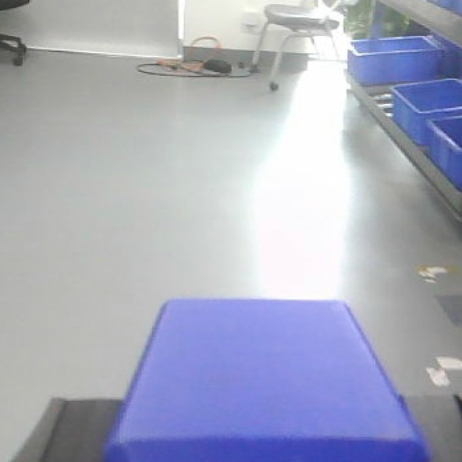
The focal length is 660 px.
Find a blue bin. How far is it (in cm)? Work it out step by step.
Position in the image: (386, 60)
Edge pixels: (347, 63), (440, 57)
Apparent size = √((440 − 347)² + (63 − 57)²) = 93 px
Real size ≈ 47.0 cm
Distance = focal length × real size ÷ apparent size = 660 × 47.0 ÷ 93 = 333.5 cm
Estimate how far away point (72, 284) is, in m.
2.034
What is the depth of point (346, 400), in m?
0.088
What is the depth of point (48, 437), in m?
0.094
